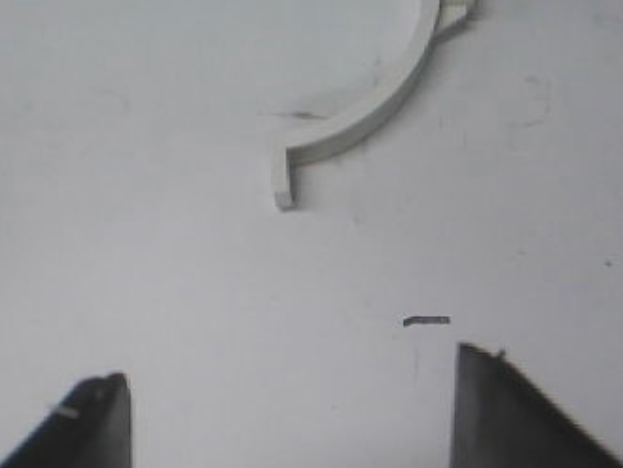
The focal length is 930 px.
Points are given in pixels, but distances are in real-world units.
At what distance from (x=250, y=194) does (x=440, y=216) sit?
2.55 inches

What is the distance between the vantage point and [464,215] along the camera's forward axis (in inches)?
12.41

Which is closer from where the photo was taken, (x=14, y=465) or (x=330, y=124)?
(x=14, y=465)

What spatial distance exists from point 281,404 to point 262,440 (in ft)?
0.041

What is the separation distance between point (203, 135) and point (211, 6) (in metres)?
0.050

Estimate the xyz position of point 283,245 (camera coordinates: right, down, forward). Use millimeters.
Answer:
(-10, 4, 315)

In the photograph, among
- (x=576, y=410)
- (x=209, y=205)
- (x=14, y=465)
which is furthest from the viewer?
(x=209, y=205)

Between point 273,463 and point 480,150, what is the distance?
0.124m

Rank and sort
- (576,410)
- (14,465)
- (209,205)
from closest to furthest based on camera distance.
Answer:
(14,465), (576,410), (209,205)

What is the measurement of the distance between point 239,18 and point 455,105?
84 mm

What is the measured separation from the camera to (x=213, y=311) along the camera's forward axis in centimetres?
31.1

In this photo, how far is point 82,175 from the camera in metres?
0.324

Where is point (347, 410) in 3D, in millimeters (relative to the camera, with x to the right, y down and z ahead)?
(11, 56, 302)

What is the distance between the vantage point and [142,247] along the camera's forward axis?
1.039 ft

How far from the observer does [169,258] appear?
315 millimetres

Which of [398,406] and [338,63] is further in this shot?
[338,63]

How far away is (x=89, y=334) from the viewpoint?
0.310m

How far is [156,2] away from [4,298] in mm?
119

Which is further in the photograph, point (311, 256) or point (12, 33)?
point (12, 33)

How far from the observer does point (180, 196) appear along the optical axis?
321mm

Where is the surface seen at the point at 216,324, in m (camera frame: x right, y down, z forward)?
(-0.031, 0.030, 0.310)

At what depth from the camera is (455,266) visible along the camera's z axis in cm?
31.1

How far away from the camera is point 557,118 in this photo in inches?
12.68
